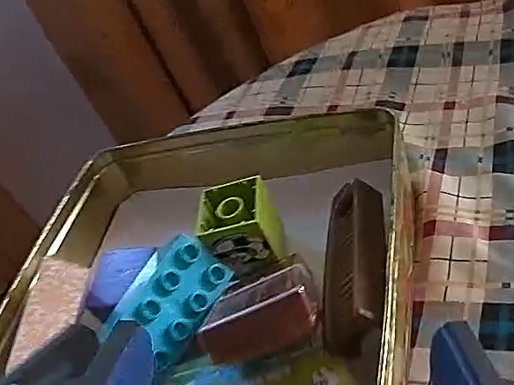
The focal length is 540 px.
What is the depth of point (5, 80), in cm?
101.4
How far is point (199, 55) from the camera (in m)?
0.778
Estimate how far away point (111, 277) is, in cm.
27.4
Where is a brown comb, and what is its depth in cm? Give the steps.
Pixel: (355, 267)
Edge pixels: (323, 267), (385, 269)
Apparent size = √((385 − 323)² + (269 − 267)²) = 62 px
Physical size ≈ 2.5 cm
Depth = focal length × physical size ÷ apparent size = 540 × 2.5 ÷ 62 = 21.8 cm
